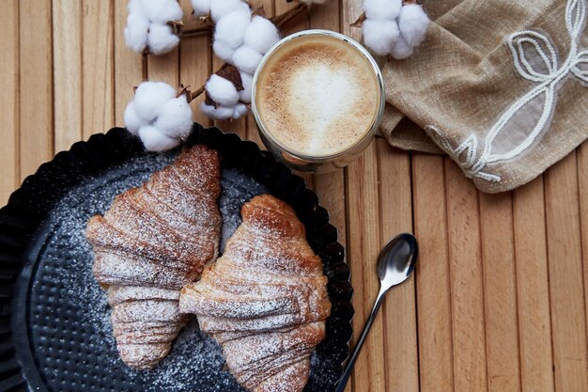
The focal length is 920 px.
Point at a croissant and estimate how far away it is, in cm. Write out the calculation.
Location: (156, 251)
Edges: (124, 360), (192, 148)
Span in pixels = √((192 - 124)² + (360 - 148)²) = 223 px
Physical span ≈ 15.3 cm
Distance from the camera = focal length × physical span / span in pixels = 920 × 15.3 / 223 = 63.1 cm
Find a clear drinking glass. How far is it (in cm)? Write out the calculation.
Location: (299, 156)
Edges: (312, 171), (323, 30)
Span in pixels = √((323 - 312)² + (171 - 30)²) = 141 px
Physical span ≈ 9.4 cm
Distance from the camera = focal length × physical span / span in pixels = 920 × 9.4 / 141 = 61.3 cm
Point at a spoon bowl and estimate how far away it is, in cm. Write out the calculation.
Location: (396, 260)
Edges: (382, 289), (410, 234)
Span in pixels = √((410 - 382)² + (289 - 234)²) = 62 px
Physical span ≈ 4.4 cm
Distance from the camera = focal length × physical span / span in pixels = 920 × 4.4 / 62 = 65.3 cm
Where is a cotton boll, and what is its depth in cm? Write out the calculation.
Location: (151, 99)
Edges: (137, 113), (166, 84)
Span in pixels = √((166 - 137)² + (113 - 84)²) = 41 px
Physical span ≈ 2.8 cm
Distance from the camera = focal length × physical span / span in pixels = 920 × 2.8 / 41 = 62.8 cm
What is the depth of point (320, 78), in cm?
61.5
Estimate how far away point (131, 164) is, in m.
0.655
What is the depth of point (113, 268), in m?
0.625
